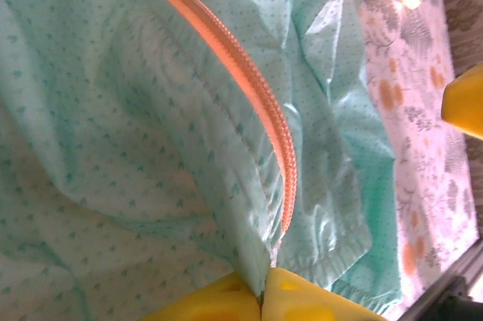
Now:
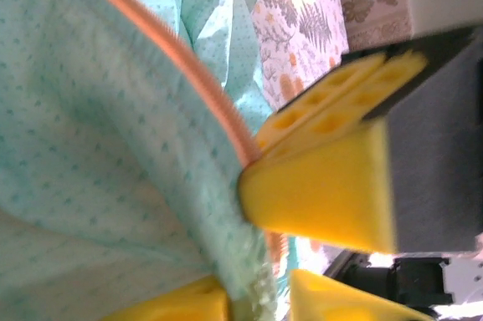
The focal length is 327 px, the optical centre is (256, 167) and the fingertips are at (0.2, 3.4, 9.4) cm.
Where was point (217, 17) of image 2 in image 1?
[327, 12]
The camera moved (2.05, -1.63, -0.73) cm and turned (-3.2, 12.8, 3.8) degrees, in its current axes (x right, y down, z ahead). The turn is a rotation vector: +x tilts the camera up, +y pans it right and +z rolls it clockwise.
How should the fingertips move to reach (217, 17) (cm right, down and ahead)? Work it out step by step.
Match in image 1: (327, 12)
Lens distortion: small
Without the rotation = (327, 12) rotated by (3.2, -12.8, -3.8) degrees = (243, -10)
Shift in y = -10 - 17 = -27 px
Pixels from centre = -10 - 167 = -177 px
Depth = (focal length * move down - pixels from centre * move ahead) / shift = (327 * (-1.63) - (-177) * (-0.73)) / (-27) = (-533.01 - 129.21) / (-27) = -662.22 / (-27) = 24.5 cm
Right of the camera ~ -3.0 cm
Down from the camera ~ -11.4 cm
From the fingertips = (right, down, depth) - fingertips = (-3.0, -11.4, 24.5) - (0.2, 3.4, 9.4) = (-3.2, -14.8, 15.1) cm
Between the fingers? no
